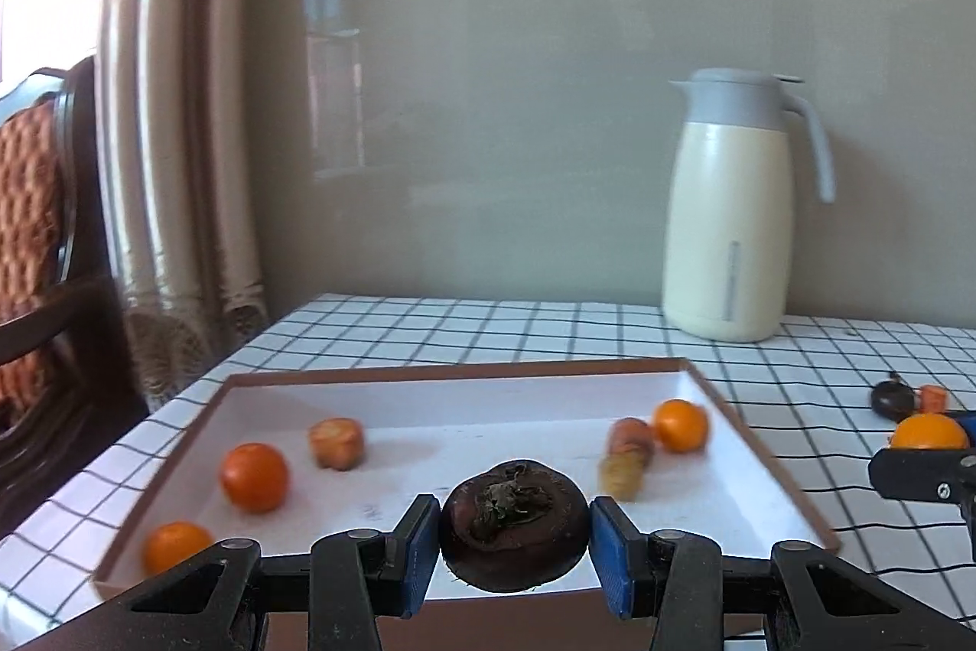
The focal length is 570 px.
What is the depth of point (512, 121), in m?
0.636
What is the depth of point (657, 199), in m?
0.643
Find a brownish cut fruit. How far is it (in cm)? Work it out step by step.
Location: (514, 525)
Endpoints: (445, 560), (583, 495)
Span in pixels = sqrt((583 - 445)**2 + (560 - 495)**2) = 153 px
Real span ~ 3.6 cm
Distance = focal length * real span / span in pixels = 570 * 3.6 / 153 = 13.4 cm
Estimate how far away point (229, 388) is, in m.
0.377
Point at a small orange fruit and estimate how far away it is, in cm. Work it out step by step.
Location: (679, 424)
Endpoints: (652, 425), (708, 425)
Span in pixels = 708 - 652 = 56 px
Real span ~ 3.8 cm
Distance = focal length * real span / span in pixels = 570 * 3.8 / 56 = 38.7 cm
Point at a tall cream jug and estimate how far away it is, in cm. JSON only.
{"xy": [730, 196], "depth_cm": 50.5}
